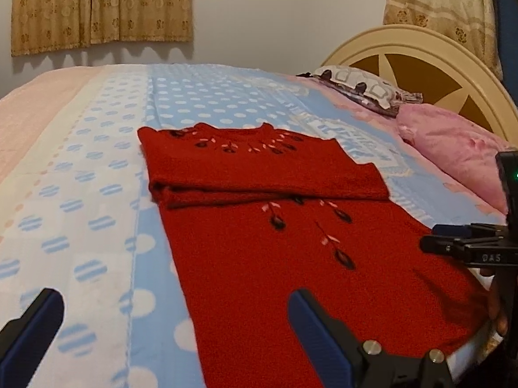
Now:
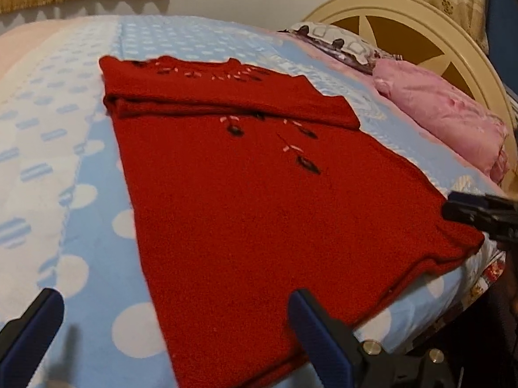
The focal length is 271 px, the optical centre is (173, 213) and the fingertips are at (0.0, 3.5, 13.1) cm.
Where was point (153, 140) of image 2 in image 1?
[203, 238]
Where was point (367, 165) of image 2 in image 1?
[397, 247]
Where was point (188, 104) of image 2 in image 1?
[231, 192]
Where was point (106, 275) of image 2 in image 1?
[172, 384]
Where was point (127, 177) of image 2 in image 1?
[182, 283]
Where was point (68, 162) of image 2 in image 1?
[122, 261]
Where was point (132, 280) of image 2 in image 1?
[195, 387]
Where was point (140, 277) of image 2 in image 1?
[203, 387]
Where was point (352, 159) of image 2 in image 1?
[384, 244]
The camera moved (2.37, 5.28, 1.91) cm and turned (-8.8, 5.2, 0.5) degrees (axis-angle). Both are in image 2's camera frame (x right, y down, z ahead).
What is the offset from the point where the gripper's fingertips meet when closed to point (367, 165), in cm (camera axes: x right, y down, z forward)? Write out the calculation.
In image 1: (397, 247)
Lens distortion: too large to triangulate
Depth ≈ 24.4 cm
Right of the camera ≈ 21.8 cm
Down from the camera ≈ -5.4 cm
Offset = (right, down, depth) - fingertips = (21.8, -5.4, 24.4) - (0.0, 3.5, 13.1) = (21.8, -8.9, 11.3) cm
Would the fingertips close on that exact spot? no
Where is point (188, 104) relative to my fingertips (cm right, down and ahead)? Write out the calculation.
In image 1: (231, 192)
Lens distortion: too large to triangulate
Depth ≈ 29.9 cm
Right of the camera ≈ 1.7 cm
Down from the camera ≈ -12.8 cm
Offset = (right, down, depth) - fingertips = (1.7, -12.8, 29.9) - (0.0, 3.5, 13.1) = (1.7, -16.3, 16.8) cm
Would the fingertips close on that exact spot? no
